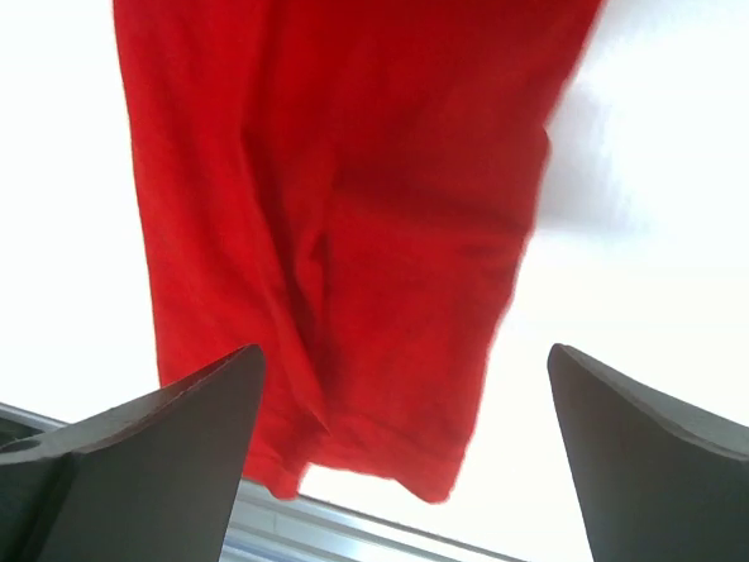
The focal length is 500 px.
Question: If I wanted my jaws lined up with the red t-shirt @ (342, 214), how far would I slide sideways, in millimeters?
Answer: left 28

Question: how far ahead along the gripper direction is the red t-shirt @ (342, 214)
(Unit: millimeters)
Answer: 90

